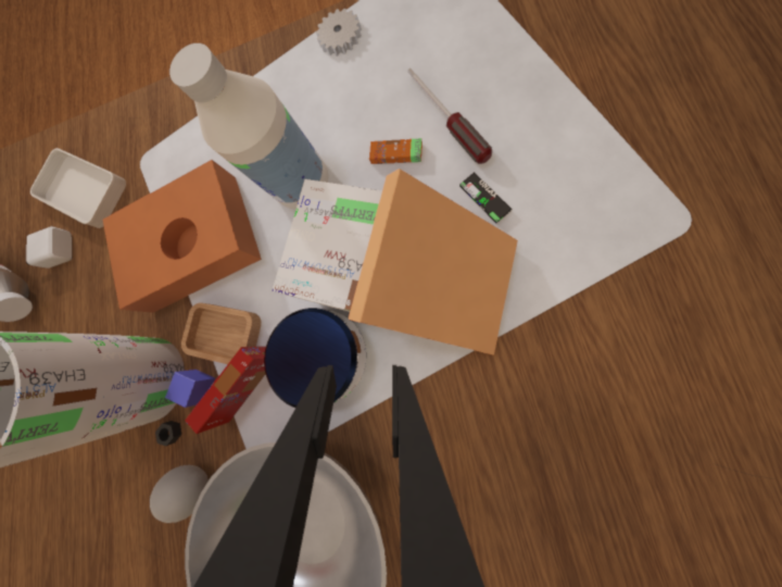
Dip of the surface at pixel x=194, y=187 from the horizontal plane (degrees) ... 0
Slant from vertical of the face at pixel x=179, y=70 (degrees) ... 90
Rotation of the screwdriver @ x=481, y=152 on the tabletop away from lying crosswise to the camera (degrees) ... 57
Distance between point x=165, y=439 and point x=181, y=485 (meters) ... 0.063
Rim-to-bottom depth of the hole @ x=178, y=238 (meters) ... 0.019
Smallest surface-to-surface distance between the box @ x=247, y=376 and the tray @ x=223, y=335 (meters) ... 0.005
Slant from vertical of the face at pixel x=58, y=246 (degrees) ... 1
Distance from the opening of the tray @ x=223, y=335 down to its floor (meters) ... 0.010
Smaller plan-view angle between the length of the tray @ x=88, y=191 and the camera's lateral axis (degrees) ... 25
